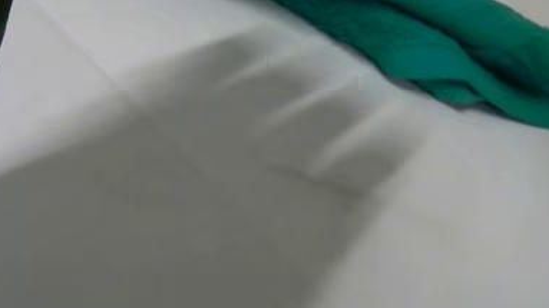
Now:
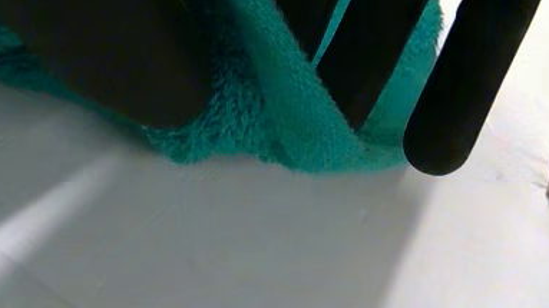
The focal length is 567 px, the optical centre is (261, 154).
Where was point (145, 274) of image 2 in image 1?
out of view
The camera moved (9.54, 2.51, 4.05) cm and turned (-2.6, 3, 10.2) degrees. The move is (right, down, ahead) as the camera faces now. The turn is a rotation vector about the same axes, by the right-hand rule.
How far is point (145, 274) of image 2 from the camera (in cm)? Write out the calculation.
Match in image 1: out of view, so can't triangulate
Estimated depth ≈ 13.2 cm
